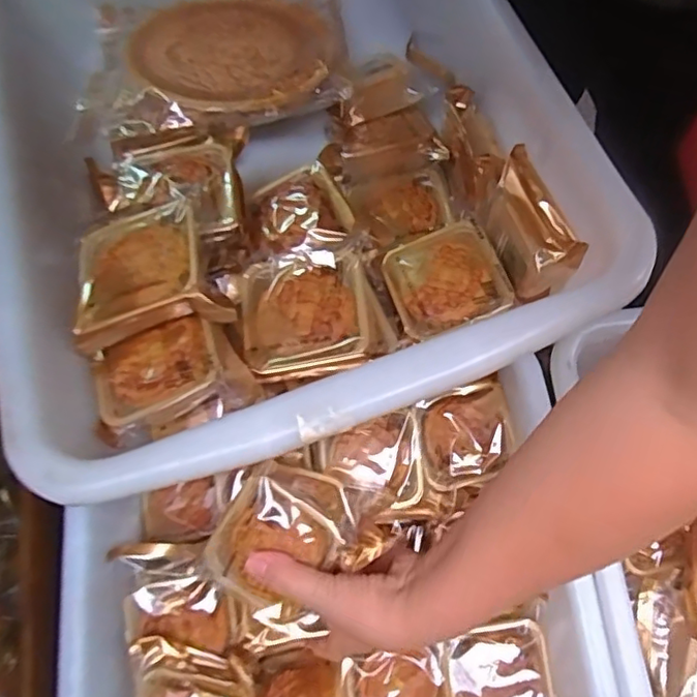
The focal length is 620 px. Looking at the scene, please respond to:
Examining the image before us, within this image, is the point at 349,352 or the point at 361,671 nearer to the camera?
the point at 349,352

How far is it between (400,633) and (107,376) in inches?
9.32

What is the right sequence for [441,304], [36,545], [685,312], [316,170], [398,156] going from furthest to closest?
1. [36,545]
2. [398,156]
3. [316,170]
4. [441,304]
5. [685,312]

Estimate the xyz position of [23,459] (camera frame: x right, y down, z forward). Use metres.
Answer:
(-0.164, 0.056, 0.336)

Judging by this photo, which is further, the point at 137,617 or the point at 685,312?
the point at 137,617

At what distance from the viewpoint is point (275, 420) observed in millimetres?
328

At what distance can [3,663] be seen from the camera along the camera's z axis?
1.824 ft

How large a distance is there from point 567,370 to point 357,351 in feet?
0.619

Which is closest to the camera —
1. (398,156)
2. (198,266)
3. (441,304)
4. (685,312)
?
(685,312)

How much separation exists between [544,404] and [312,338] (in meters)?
0.193

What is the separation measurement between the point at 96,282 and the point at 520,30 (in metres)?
0.325

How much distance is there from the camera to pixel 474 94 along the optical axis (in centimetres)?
45.7

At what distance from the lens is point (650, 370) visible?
261mm

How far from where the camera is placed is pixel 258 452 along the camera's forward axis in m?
0.326

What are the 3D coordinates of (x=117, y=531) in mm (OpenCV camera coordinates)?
(-172, 136, 494)

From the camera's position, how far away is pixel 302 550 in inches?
16.72

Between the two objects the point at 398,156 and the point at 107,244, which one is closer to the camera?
the point at 107,244

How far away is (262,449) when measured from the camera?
32.6 centimetres

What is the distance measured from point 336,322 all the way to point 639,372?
190 mm

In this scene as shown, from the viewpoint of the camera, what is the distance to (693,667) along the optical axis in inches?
18.27

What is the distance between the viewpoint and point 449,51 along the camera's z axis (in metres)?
0.496

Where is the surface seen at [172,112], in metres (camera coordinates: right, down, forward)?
(-0.141, -0.193, 0.508)

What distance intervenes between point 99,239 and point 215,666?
0.317 meters
